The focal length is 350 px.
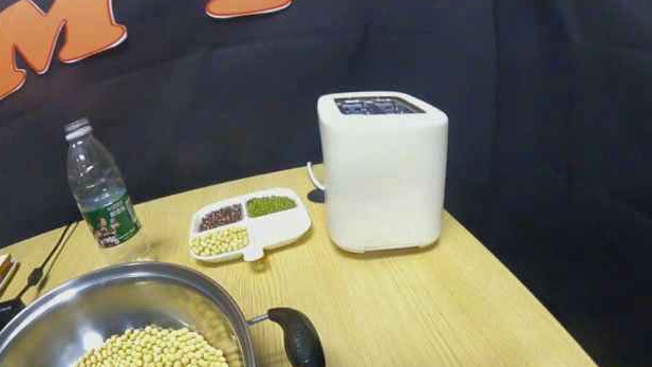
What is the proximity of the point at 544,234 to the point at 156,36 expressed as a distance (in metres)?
0.910

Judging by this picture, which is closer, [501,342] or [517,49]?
[501,342]

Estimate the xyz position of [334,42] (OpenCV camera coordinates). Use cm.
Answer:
(1.5, -32.7, 63.2)

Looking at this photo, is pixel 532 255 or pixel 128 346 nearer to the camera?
pixel 128 346

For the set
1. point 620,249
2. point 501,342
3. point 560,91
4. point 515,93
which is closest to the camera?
point 501,342

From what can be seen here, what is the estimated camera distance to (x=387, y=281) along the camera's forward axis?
0.985ft

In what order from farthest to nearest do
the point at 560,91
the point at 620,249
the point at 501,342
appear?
the point at 560,91, the point at 620,249, the point at 501,342

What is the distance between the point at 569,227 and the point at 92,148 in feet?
2.626

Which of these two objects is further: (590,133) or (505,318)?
(590,133)

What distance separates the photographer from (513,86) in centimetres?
61.9

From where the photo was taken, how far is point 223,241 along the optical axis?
1.198 ft

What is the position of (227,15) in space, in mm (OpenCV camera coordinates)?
(-185, -387, 569)

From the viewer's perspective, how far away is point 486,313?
0.243 metres

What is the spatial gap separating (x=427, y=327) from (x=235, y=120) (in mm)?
557

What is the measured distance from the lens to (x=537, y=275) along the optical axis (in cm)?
64.0

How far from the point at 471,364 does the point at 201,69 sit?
670 mm

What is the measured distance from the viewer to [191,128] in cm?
63.2

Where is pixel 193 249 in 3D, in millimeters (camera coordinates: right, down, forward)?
(-153, 79, 362)

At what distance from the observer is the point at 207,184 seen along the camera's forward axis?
0.674 metres

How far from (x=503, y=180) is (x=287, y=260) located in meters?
0.568

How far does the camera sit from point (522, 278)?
0.677m

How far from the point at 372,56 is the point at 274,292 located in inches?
22.01

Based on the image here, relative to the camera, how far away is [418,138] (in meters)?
0.287
